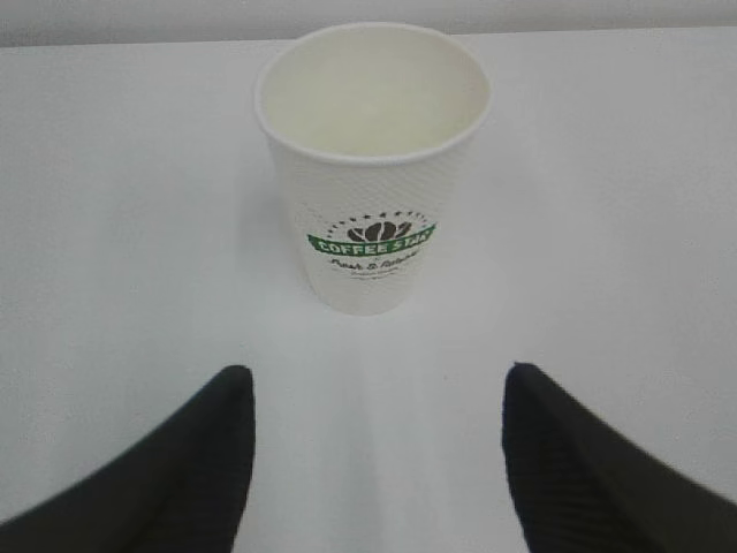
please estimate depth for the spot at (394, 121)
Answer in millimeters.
265 millimeters
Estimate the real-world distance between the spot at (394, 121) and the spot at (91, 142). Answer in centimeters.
20.6 centimeters
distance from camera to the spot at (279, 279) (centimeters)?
29.9 centimeters
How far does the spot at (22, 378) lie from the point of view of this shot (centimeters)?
25.6 centimeters
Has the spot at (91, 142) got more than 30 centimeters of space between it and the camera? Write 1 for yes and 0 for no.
1
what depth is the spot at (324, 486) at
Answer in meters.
0.234 meters
